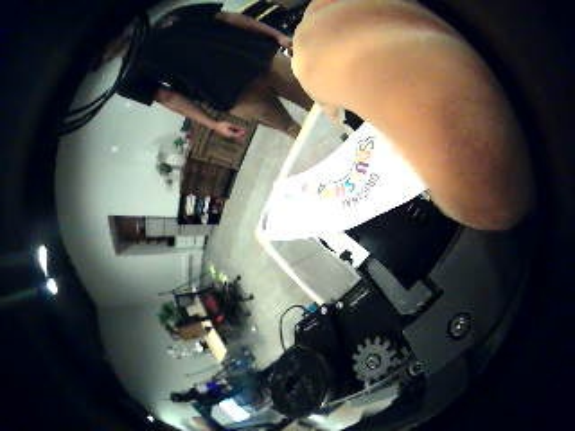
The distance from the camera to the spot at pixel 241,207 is 195 cm.
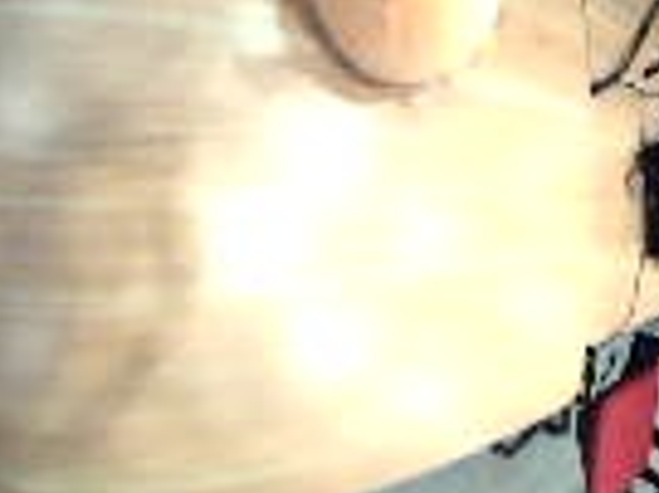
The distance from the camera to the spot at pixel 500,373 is 30 cm.
